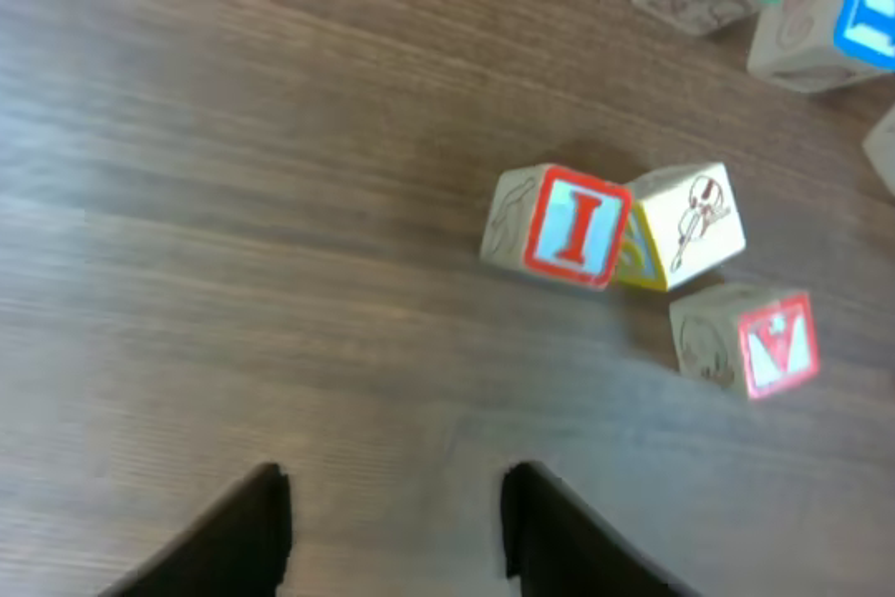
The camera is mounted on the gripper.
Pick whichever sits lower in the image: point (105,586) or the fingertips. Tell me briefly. In the image, point (105,586) appears lower than the fingertips.
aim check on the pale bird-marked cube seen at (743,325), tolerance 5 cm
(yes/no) No.
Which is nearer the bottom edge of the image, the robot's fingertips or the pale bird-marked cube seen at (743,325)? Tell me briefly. The robot's fingertips are closer to the bottom edge than the pale bird-marked cube seen at (743,325).
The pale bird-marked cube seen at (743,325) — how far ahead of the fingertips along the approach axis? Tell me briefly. The pale bird-marked cube seen at (743,325) is 8.0 cm ahead.
